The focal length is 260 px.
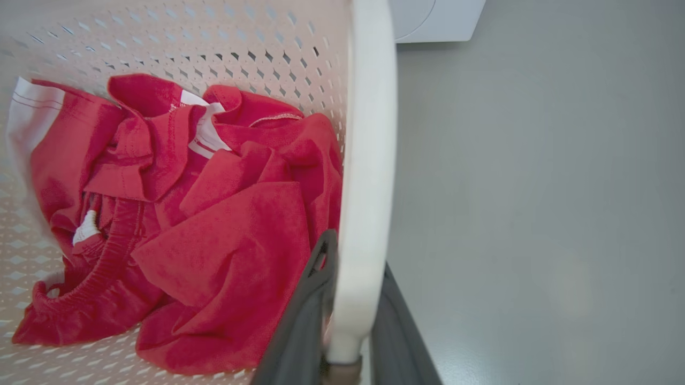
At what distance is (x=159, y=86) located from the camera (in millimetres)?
176

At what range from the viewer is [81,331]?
6.48 inches

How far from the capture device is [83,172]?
17.4 cm

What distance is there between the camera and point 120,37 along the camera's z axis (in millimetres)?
148

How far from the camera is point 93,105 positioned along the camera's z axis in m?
0.172

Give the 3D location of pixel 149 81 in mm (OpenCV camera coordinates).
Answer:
(-130, -89, 173)

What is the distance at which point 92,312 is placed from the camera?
0.550 ft

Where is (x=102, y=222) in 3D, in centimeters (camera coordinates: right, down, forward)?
(-16.4, 0.6, 17.6)

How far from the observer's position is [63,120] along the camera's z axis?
173mm

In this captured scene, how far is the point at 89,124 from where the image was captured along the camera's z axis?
0.171 meters

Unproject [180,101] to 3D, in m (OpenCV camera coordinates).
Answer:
(-0.112, -0.078, 0.179)

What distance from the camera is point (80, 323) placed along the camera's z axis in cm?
16.5
